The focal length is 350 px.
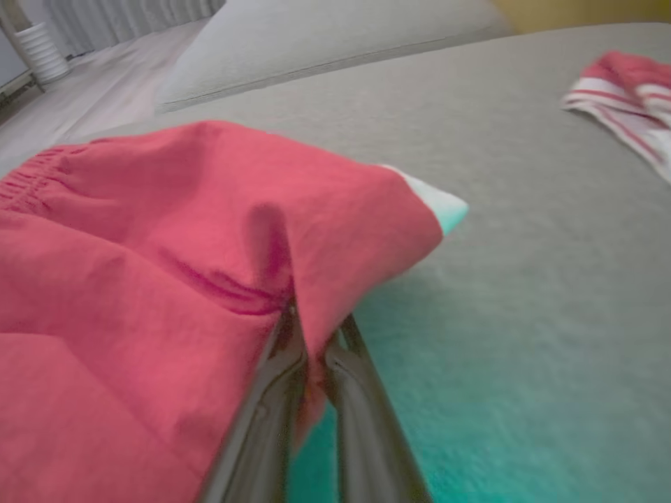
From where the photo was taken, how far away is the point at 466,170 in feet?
0.566

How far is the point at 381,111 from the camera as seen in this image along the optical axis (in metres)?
0.232

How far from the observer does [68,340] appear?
8.4cm

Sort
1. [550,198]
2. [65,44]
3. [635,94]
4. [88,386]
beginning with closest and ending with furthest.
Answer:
[88,386], [550,198], [635,94], [65,44]

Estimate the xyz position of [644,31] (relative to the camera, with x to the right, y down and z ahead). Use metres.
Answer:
(0.258, -0.184, 0.303)

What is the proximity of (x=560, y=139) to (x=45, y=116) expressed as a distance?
259.4cm

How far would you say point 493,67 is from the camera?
263mm

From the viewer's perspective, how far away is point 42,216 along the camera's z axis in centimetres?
10.8

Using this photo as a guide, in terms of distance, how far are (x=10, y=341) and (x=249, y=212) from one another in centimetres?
6.8

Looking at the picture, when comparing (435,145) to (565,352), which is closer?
(565,352)

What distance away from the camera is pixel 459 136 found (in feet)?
0.641

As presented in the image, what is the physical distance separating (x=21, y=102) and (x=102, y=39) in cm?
118.2

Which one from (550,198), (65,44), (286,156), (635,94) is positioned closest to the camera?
(286,156)

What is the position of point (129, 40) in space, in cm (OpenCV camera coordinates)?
(-185.3, -190.4, 307.3)

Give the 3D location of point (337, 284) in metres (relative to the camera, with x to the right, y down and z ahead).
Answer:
(0.001, 0.008, 0.080)

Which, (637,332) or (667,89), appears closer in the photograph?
(637,332)

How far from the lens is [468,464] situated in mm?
91

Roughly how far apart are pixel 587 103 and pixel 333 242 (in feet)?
0.613

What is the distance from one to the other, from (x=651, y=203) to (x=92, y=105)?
238.1 centimetres

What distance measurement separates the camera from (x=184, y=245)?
4.11 inches

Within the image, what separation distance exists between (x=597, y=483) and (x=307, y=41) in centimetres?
56.0

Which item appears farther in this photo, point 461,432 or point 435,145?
point 435,145

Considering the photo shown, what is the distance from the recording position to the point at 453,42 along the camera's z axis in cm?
47.9
